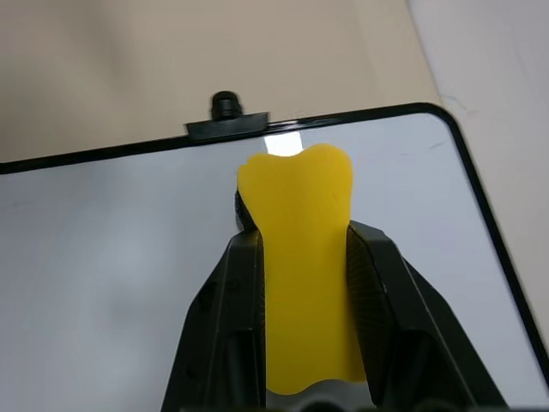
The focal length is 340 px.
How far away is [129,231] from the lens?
0.12 m

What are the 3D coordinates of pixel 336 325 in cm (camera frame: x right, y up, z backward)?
(1.8, -3.2, -9.0)

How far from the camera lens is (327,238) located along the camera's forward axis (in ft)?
0.32

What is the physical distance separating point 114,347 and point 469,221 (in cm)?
13.1

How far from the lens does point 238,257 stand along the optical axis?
3.10 inches

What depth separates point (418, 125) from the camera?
0.462 feet

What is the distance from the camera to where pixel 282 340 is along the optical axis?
9.0 cm

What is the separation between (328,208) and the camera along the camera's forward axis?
0.325 ft

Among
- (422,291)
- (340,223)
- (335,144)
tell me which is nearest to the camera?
(422,291)

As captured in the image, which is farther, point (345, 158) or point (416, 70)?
point (416, 70)

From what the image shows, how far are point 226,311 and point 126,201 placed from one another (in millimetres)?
76

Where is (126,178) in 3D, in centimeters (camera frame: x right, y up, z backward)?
(-5.4, 1.0, -12.6)

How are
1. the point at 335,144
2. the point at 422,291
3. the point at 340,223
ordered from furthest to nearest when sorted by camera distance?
the point at 335,144 > the point at 340,223 > the point at 422,291

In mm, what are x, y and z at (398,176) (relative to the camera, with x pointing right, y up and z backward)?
(49, 11, -130)

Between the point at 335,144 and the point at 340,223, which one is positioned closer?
the point at 340,223

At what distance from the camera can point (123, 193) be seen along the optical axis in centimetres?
12.4

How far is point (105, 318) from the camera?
0.366 feet

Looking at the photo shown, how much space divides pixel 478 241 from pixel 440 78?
8.5 centimetres

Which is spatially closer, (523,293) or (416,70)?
(523,293)

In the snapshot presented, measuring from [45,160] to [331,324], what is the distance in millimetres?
118

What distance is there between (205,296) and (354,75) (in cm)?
13.0

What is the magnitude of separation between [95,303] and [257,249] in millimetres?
67

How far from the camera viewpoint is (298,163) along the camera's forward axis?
9.8cm
